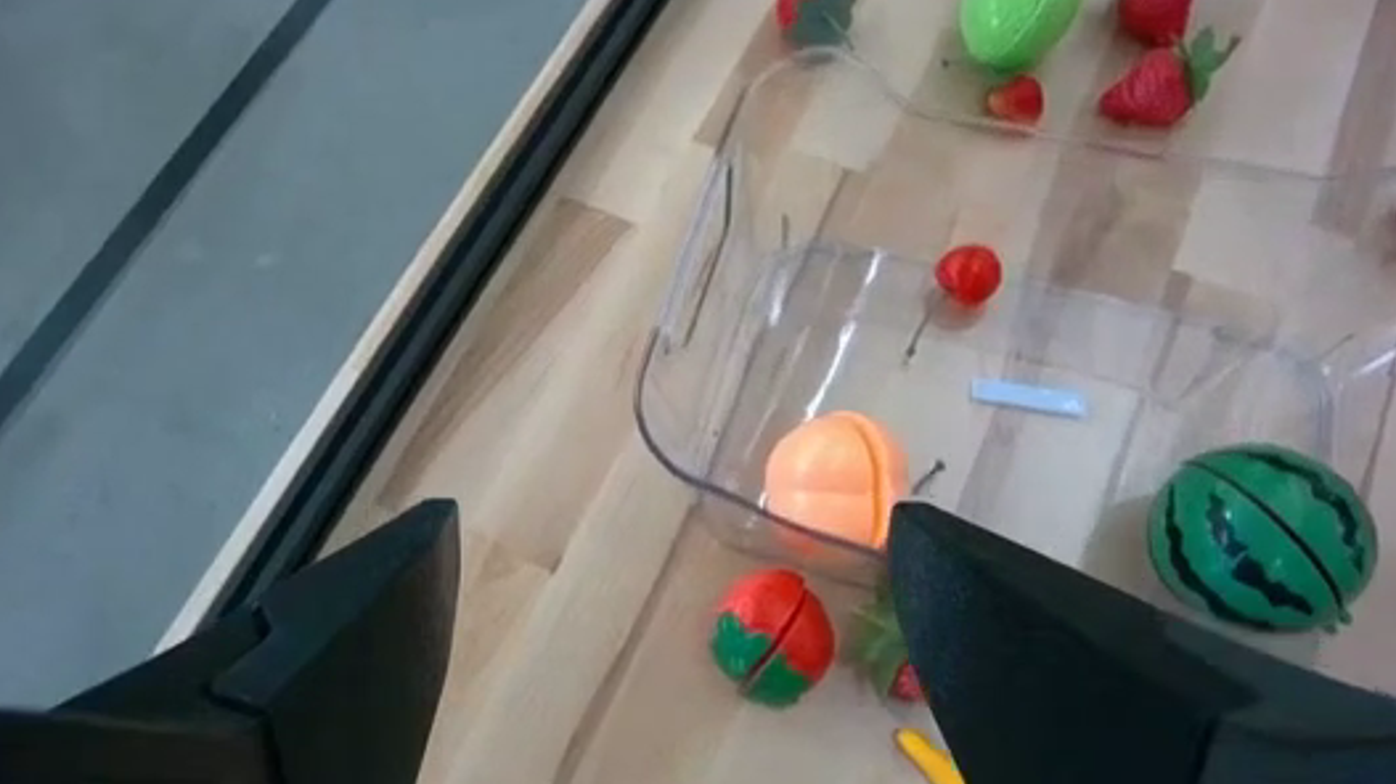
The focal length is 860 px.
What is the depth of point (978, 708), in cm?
8.6
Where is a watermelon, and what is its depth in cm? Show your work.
Position in the image: (1264, 539)
Edge pixels: (1262, 446), (1262, 629)
Size in pixels = 629 − 446 = 183 px
Physical size ≈ 5.9 cm
Depth = focal length × physical size ÷ size in pixels = 860 × 5.9 ÷ 183 = 27.7 cm
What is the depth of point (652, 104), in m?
0.439
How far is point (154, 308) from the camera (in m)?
1.516
